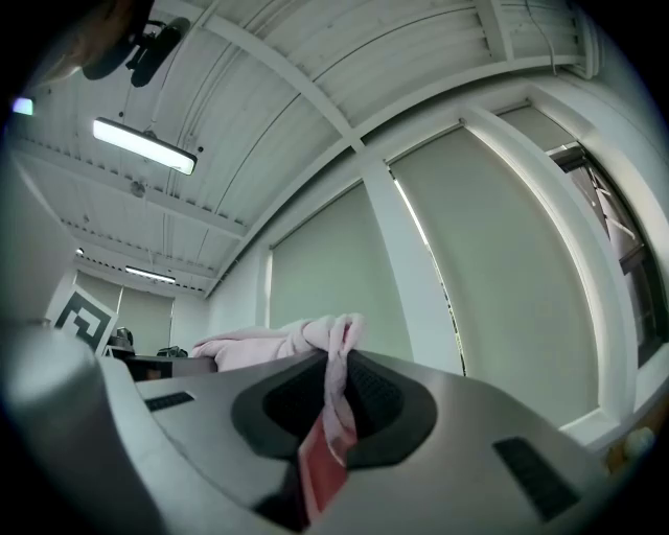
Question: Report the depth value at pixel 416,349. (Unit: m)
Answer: Approximately 0.67 metres.

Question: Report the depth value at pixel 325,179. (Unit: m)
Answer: Approximately 1.47 metres.

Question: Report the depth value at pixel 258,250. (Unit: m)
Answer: Approximately 2.12 metres.

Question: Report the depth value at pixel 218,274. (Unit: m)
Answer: Approximately 3.07 metres.

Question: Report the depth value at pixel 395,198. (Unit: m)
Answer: Approximately 0.96 metres.

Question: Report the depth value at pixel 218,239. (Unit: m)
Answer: Approximately 2.34 metres.

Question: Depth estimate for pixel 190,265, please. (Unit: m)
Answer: 2.82 metres from the camera.

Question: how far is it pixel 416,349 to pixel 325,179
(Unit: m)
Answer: Estimated: 1.63 metres.

